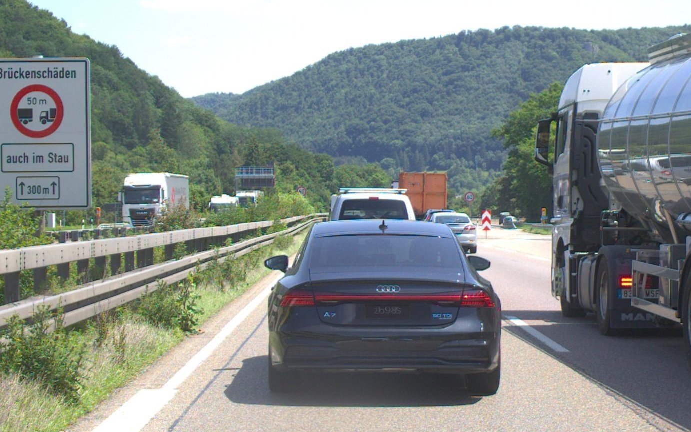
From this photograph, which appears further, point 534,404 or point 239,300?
point 239,300

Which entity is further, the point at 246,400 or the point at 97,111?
the point at 97,111

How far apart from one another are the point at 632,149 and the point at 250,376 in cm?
707

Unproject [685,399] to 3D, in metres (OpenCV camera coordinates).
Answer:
(2.75, 1.48, 13.80)

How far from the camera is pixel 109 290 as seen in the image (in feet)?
56.2

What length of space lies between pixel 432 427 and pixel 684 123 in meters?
6.71

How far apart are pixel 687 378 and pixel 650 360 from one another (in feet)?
6.36

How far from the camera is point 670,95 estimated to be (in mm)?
19052

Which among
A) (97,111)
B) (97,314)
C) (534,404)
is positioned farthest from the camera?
(97,111)

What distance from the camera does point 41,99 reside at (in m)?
23.0

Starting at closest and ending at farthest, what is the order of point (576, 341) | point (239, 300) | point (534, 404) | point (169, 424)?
point (169, 424) → point (534, 404) → point (576, 341) → point (239, 300)

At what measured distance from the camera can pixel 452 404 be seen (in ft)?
44.0

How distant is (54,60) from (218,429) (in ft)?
40.0

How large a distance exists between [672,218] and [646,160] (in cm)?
136

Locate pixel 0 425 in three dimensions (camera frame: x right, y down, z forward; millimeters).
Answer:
(-2035, 1224, 10130)

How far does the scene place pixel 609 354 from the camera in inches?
719

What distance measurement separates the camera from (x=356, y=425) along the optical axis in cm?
1211

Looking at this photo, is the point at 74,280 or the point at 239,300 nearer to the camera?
the point at 74,280

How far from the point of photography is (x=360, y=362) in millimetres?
12517

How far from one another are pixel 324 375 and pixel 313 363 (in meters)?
0.12

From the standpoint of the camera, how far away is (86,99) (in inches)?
903

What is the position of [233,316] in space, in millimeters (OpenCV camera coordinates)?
(-1558, 1394, 23888)

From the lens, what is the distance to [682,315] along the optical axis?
773 inches
